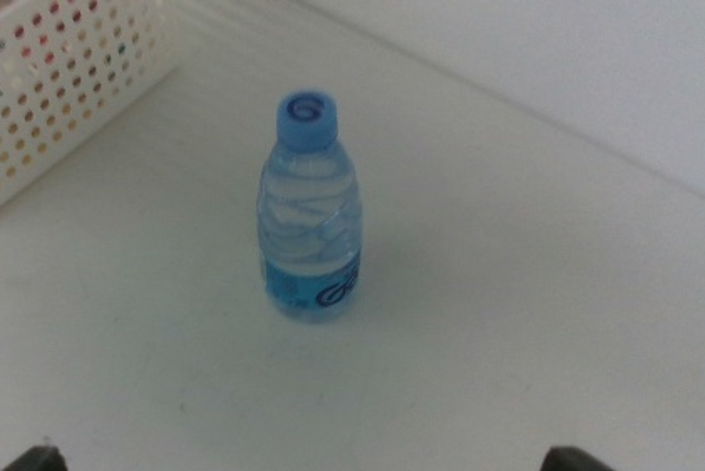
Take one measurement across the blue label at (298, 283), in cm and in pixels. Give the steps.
Physical size ≈ 5.9 cm
Endpoints: (267, 286), (356, 280)
Apparent size = √((356 − 267)² + (286 − 280)²) = 89 px
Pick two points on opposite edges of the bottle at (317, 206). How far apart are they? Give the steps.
Physical size ≈ 6.2 cm
Endpoints: (257, 206), (360, 206)
Apparent size = 360 − 257 = 103 px
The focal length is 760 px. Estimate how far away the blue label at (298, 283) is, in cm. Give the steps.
Distance = focal length × physical size ÷ apparent size = 760 × 5.9 ÷ 89 = 50.4 cm
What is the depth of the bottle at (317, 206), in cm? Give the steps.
Distance = focal length × physical size ÷ apparent size = 760 × 6.2 ÷ 103 = 45.7 cm
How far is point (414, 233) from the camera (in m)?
0.56
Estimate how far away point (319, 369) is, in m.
0.51
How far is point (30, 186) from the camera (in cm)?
60.6
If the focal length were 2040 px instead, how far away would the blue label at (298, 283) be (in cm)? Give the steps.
Distance = focal length × physical size ÷ apparent size = 2040 × 5.9 ÷ 89 = 135.2 cm
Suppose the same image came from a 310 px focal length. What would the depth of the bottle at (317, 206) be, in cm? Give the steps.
Distance = focal length × physical size ÷ apparent size = 310 × 6.2 ÷ 103 = 18.7 cm
